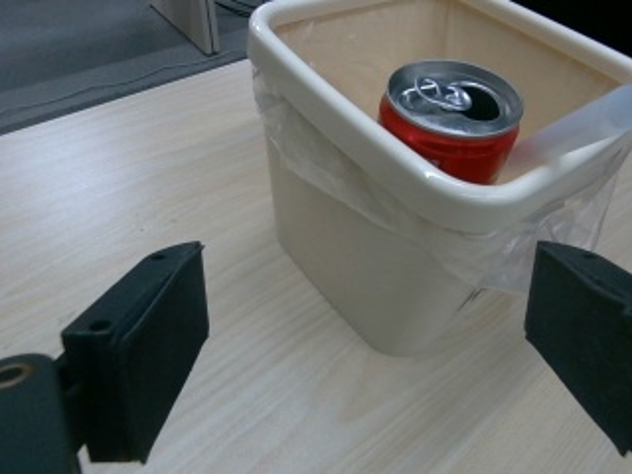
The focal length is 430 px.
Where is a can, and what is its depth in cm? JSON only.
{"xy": [451, 119], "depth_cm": 16.0}
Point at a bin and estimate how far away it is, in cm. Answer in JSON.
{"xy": [392, 257], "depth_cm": 19.4}
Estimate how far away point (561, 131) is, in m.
0.16
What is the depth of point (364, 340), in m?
0.27
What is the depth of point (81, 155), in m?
0.35
